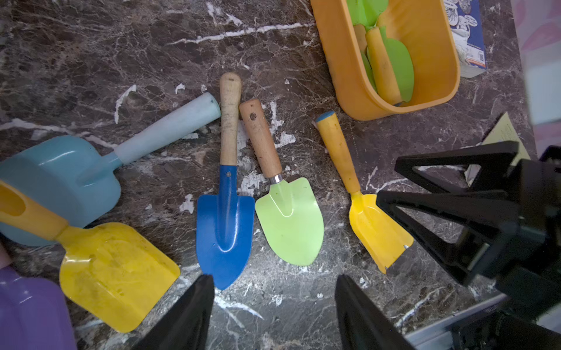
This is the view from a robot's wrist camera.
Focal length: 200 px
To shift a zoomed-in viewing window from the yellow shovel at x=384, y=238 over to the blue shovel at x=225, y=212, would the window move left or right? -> left
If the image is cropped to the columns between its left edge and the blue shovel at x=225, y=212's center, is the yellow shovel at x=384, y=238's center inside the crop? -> no
